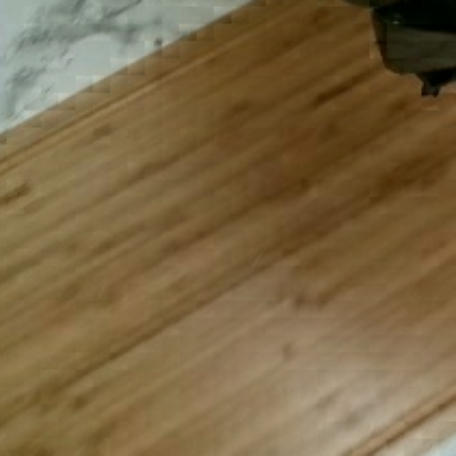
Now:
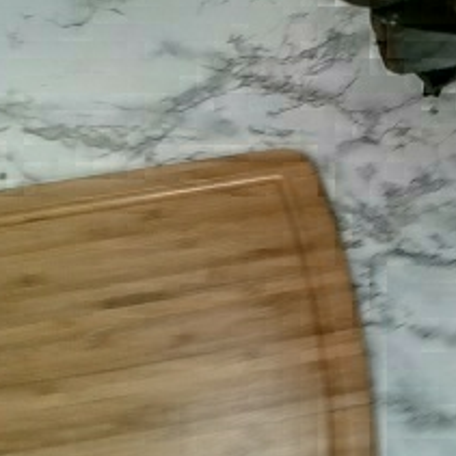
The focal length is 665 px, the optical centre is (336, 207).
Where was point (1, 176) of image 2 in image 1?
[157, 41]
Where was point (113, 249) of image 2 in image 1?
[301, 55]
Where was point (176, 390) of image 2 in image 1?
[416, 145]
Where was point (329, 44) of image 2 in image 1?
out of view
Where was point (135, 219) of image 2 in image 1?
[307, 23]
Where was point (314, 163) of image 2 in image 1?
out of view
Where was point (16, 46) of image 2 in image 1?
out of view
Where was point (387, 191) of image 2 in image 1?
out of view
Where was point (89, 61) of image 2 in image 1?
out of view
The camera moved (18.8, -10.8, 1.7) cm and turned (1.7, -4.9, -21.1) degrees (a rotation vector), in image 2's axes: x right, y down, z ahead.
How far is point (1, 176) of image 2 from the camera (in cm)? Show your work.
Same point in image 1: (157, 41)
Lens distortion: small
With the camera's turn undone = (157, 41) rotated by (-1.7, 4.9, 21.1) degrees = (283, 22)
Disparity in x = 283 − 1 = 282 px
Pixels from centre = 283 − 336 = -53 px
Depth = (focal length × move right − pixels from centre × move ahead) ÷ disparity = (665 × 18.8 − (-53) × 1.7) ÷ 282 = (12502 − (-90.1)) ÷ 282 = 12592.1 ÷ 282 = 44.7 cm
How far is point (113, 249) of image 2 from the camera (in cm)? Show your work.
Same point in image 1: (301, 55)
Lens distortion: small
With the camera's turn undone = (301, 55) rotated by (-1.7, 4.9, 21.1) degrees = (410, 83)
Disparity in x = 410 − 113 = 297 px
Pixels from centre = 410 − 336 = 74 px
Depth = (focal length × move right − pixels from centre × move ahead) ÷ disparity = (665 × 18.8 − 74 × 1.7) ÷ 297 = (12502 − 125.8) ÷ 297 = 12376.2 ÷ 297 = 41.7 cm
